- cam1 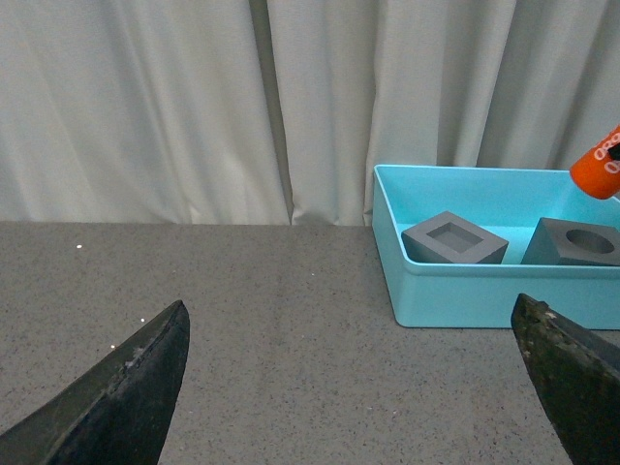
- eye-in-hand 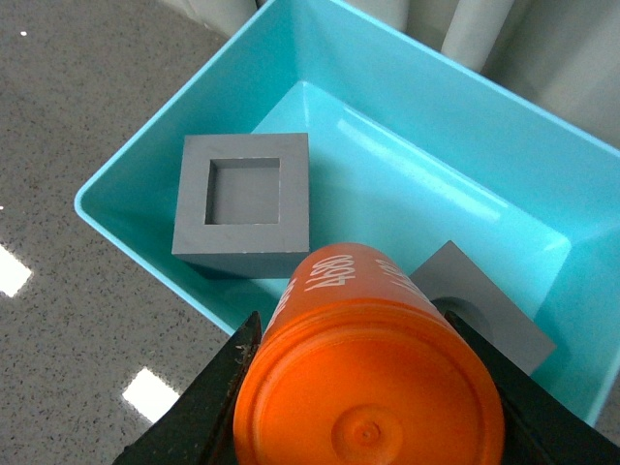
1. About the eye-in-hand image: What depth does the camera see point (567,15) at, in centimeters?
23.7
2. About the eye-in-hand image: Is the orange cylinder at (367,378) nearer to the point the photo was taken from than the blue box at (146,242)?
yes
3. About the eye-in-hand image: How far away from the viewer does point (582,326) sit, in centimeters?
24.9
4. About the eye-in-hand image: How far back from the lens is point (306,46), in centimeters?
34.0
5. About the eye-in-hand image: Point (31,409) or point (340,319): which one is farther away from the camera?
point (31,409)
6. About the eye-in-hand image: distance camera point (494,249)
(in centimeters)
32.8
